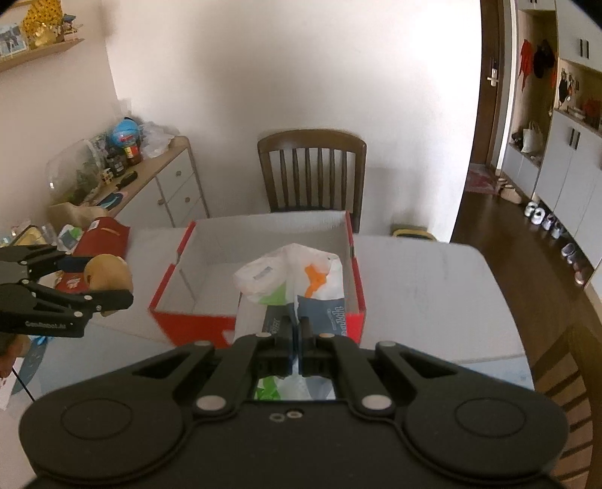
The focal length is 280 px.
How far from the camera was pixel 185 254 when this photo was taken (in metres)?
0.43

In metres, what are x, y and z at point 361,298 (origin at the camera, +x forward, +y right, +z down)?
(0.314, 0.076, 0.048)

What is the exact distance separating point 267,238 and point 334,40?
0.83m

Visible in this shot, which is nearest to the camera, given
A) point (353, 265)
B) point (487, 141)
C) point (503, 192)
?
point (353, 265)

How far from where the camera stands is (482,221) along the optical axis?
1.77m

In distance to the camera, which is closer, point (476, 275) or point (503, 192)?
point (476, 275)

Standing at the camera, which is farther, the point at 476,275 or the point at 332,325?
the point at 476,275

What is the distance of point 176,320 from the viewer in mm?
326

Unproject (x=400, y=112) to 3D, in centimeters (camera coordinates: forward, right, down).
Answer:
(94.1, 41.1, -56.9)

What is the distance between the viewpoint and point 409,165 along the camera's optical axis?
1.09 m

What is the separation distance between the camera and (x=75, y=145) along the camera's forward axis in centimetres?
74.8

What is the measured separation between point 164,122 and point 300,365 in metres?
1.31

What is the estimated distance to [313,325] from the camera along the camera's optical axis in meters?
0.13

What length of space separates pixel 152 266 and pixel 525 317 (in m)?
1.72

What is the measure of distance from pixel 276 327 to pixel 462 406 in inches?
3.58

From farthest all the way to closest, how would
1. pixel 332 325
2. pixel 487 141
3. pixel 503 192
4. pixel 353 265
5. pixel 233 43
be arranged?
pixel 487 141 > pixel 503 192 > pixel 233 43 > pixel 353 265 > pixel 332 325

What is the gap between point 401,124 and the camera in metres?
0.97

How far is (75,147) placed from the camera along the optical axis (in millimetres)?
745

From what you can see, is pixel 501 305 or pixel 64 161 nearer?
pixel 501 305

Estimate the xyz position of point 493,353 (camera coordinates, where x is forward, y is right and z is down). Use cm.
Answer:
(32.8, 30.1, 14.7)

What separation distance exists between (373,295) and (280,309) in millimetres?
343

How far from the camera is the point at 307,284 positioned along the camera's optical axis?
14.0 centimetres

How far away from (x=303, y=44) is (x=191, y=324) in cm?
100.1
